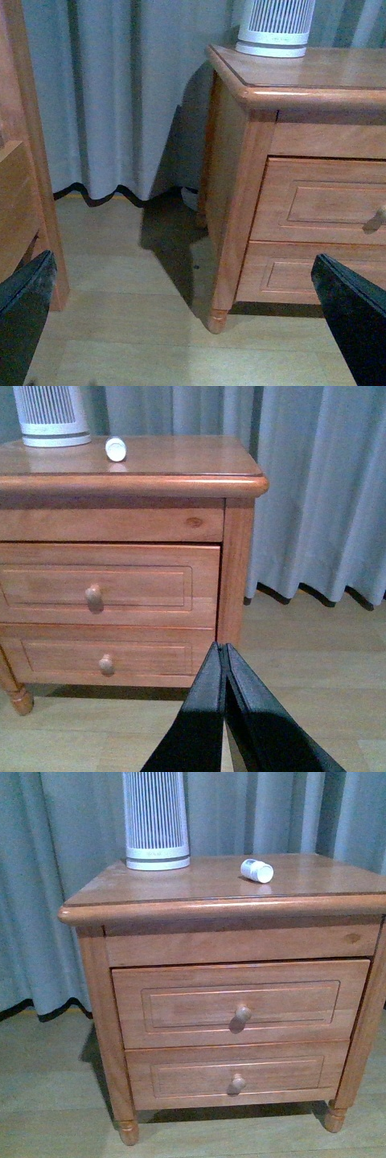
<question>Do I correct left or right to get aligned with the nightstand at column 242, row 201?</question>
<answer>For the nightstand at column 242, row 201, it's right.</answer>
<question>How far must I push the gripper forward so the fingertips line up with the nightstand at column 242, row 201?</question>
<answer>Approximately 32.0 cm.</answer>
